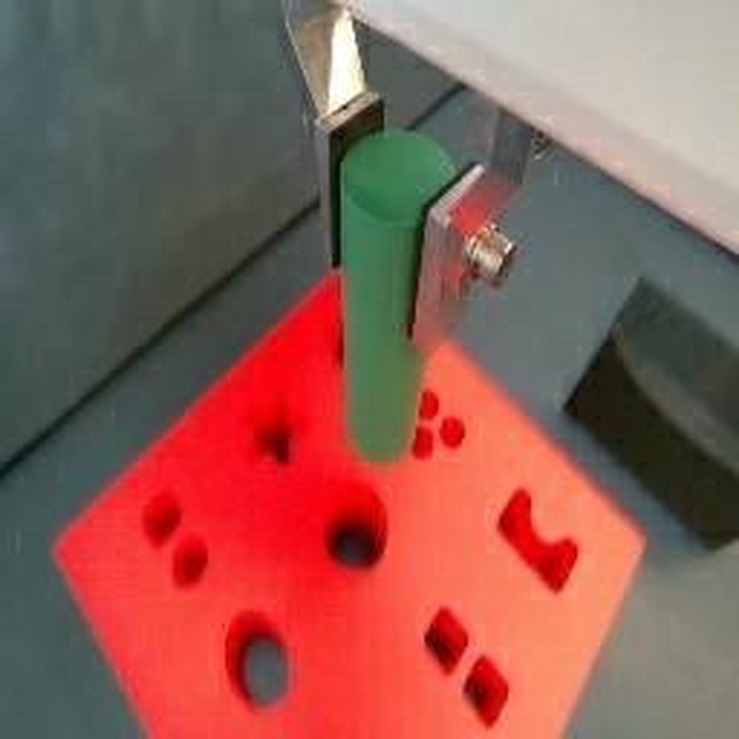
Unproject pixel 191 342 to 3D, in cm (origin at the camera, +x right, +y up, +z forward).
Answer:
(-12.8, 1.7, 34.3)

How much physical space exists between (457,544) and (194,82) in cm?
30.6

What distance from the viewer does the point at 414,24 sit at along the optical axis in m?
0.079

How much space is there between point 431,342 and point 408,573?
13.7 centimetres

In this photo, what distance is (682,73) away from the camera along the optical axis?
0.191 feet

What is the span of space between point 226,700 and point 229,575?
4.3 cm

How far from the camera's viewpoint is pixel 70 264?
304 mm

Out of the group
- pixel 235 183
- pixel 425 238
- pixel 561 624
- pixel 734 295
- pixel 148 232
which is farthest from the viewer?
pixel 734 295

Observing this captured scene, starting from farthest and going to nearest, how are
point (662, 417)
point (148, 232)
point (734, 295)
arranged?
1. point (734, 295)
2. point (148, 232)
3. point (662, 417)

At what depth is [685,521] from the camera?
0.305 meters

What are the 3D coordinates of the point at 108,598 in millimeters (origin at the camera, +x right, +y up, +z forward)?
(-126, -85, 224)

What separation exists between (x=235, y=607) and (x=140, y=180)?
0.235m

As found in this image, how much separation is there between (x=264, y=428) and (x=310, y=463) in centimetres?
4.1

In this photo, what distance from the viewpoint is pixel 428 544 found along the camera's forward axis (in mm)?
244

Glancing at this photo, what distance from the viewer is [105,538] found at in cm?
23.6

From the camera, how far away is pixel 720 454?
26.7 cm

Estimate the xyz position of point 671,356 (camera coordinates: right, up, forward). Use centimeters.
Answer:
(24.0, 0.9, 34.6)

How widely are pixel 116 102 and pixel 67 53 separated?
0.106 feet

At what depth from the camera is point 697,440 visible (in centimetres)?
27.2

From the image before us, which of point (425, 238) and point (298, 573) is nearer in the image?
point (425, 238)

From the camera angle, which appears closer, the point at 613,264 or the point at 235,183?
the point at 235,183

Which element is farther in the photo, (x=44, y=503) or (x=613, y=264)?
(x=613, y=264)

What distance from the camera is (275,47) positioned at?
0.369 meters
